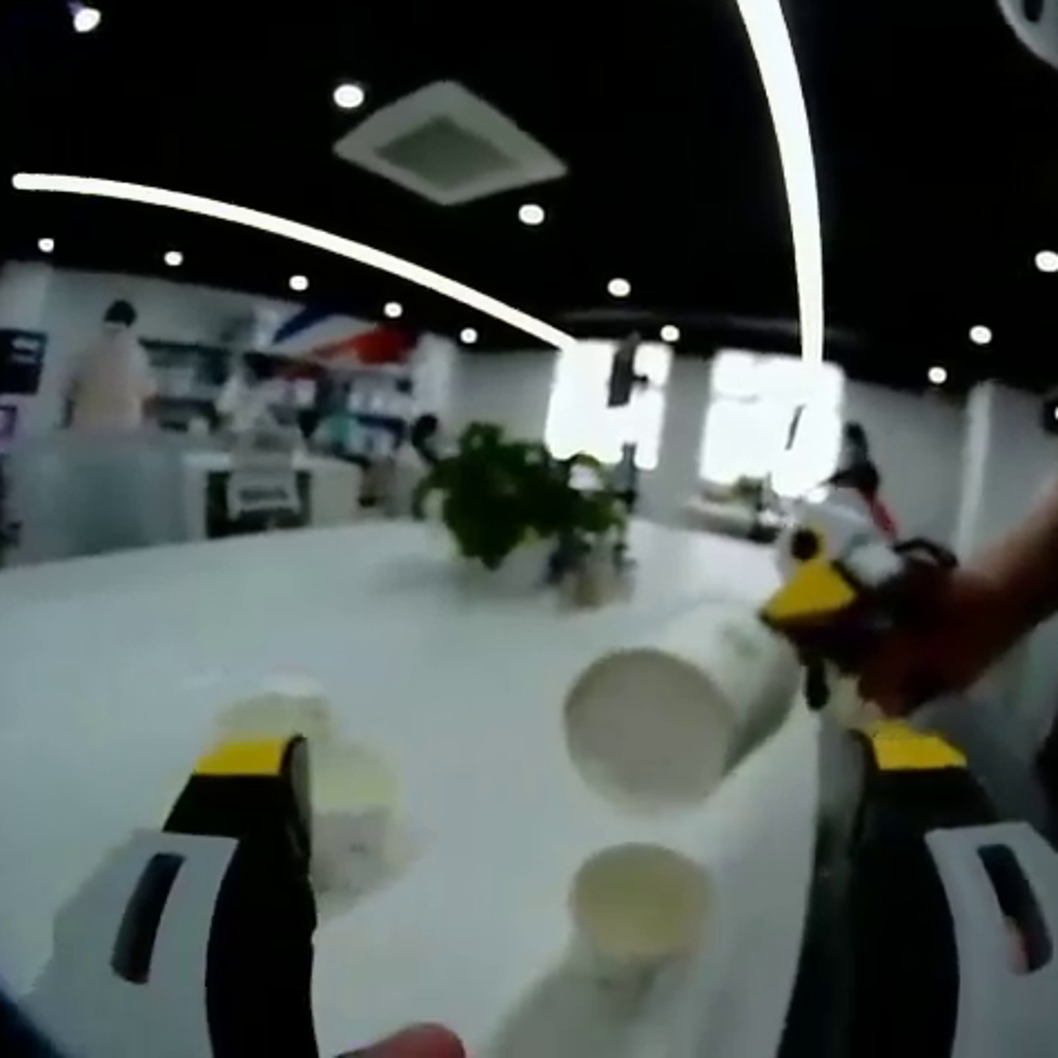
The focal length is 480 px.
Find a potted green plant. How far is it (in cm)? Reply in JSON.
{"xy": [508, 495], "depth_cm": 76.7}
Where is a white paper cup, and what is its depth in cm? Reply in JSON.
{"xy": [638, 896], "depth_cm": 17.2}
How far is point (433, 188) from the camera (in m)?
2.127
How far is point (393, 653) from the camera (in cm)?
57.1
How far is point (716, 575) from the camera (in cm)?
124.4
